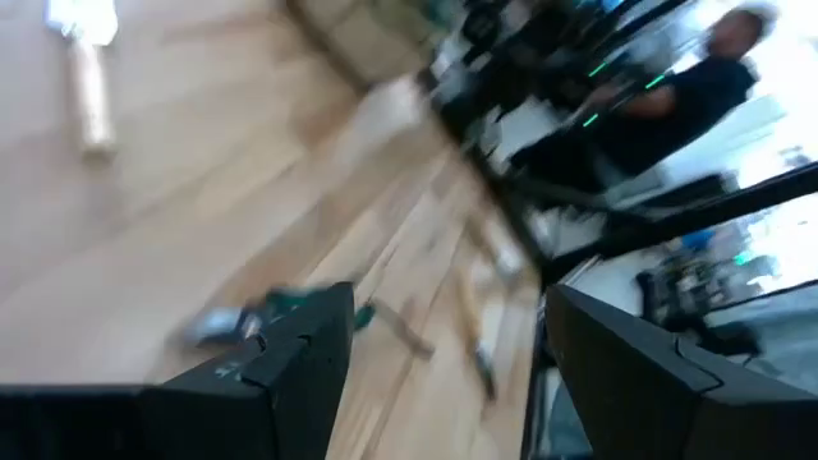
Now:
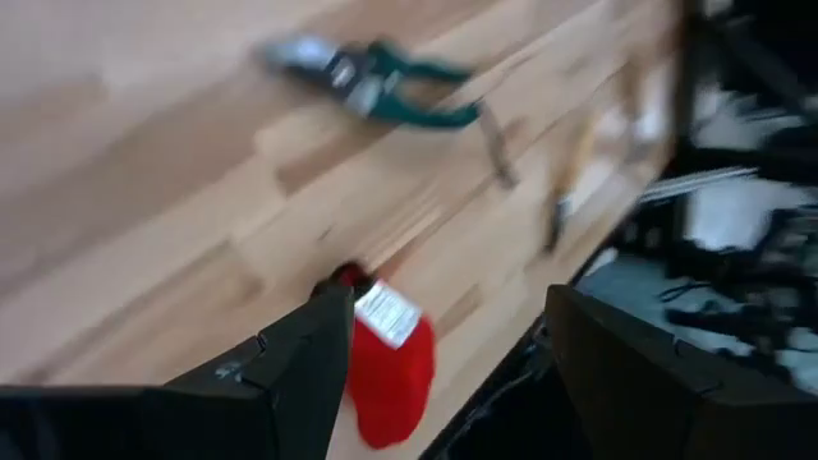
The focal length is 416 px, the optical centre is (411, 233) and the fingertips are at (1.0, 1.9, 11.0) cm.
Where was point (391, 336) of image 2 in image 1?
out of view
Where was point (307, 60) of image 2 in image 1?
[218, 328]
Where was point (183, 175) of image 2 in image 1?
out of view
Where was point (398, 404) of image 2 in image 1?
out of view
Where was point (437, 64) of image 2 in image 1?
[324, 286]
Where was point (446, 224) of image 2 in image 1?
[391, 415]
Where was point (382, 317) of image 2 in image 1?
out of view
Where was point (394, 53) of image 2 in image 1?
[288, 293]
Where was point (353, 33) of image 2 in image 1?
[249, 292]
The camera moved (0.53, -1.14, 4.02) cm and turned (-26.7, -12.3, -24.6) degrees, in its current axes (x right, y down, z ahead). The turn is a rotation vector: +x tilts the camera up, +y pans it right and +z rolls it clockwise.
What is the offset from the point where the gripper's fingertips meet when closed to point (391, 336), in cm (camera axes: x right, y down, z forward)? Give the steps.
In image 1: out of view, so can't triangulate
Depth by eye: about 27.6 cm
Right of the camera = (x - centre x) * depth / focal length = (391 - 411) * 27.6 / 416 = -1.3 cm
Down from the camera = (y - centre y) * depth / focal length = (336 - 233) * 27.6 / 416 = 6.8 cm
From the fingertips = (right, down, depth) - fingertips = (-1.3, 6.8, 27.6) - (1.0, 1.9, 11.0) = (-2.3, 4.9, 16.6) cm
Between the fingers? no
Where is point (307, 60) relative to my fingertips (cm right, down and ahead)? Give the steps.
In image 1: (218, 328)
Lens distortion: small
Without the rotation = (218, 328) rotated by (26.7, 12.3, 24.6) degrees = (331, 67)
Shift in x = 331 - 307 = 24 px
Pixels from centre = 331 - 411 = -80 px
Depth = (focal length * move right - pixels from centre * move ahead) / shift = (416 * 0.53 - (-80) * 4.02) / 24 = (220.48 - (-321.6)) / 24 = 542.08 / 24 = 22.6 cm
Right of the camera = (x - centre x) * depth / focal length = (307 - 411) * 22.6 / 416 = -5.7 cm
Down from the camera = (y - centre y) * depth / focal length = (60 - 233) * 22.6 / 416 = -9.4 cm
From the fingertips = (right, down, depth) - fingertips = (-5.7, -9.4, 22.6) - (1.0, 1.9, 11.0) = (-6.7, -11.3, 11.6) cm
Between the fingers? no
